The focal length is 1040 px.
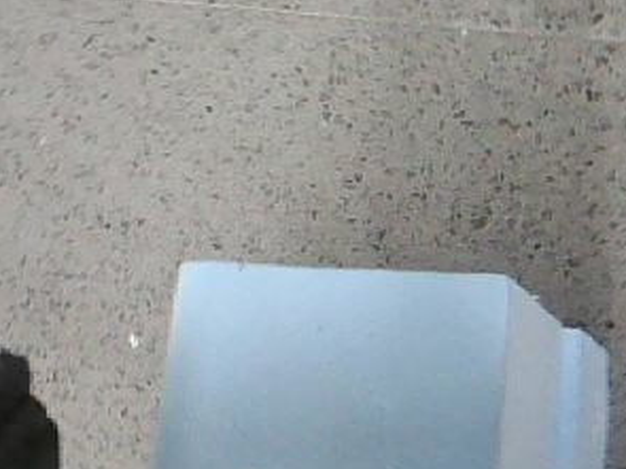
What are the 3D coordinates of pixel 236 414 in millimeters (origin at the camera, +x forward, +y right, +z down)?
(170, -12, 29)

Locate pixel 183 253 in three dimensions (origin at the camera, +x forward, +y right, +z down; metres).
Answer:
(0.318, -0.039, 0.006)

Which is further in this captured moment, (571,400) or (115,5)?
(115,5)

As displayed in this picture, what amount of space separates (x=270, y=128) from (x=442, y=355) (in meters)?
0.167

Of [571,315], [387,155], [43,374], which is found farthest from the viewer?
[43,374]

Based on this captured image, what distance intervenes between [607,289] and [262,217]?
0.103m

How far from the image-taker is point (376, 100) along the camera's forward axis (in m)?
0.305

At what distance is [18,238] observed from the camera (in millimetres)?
342

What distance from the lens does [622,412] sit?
10.30 inches

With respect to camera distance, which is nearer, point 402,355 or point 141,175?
point 402,355

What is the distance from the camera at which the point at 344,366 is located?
16.5 centimetres

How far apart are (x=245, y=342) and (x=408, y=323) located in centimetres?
2.8

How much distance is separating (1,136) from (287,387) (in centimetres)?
21.9

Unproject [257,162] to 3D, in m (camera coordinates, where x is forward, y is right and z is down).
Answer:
(0.316, -0.017, -0.022)

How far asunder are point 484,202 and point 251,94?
3.26 inches

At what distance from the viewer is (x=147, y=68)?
1.108ft

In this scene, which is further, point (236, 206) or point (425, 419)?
point (236, 206)

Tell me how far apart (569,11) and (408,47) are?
0.156ft

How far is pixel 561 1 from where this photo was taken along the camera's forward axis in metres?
0.291

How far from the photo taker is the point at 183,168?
32.5cm

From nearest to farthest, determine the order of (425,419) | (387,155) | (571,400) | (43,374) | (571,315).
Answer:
(425,419), (571,400), (571,315), (387,155), (43,374)

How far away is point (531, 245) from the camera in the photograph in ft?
0.916

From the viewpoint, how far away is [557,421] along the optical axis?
0.206 metres
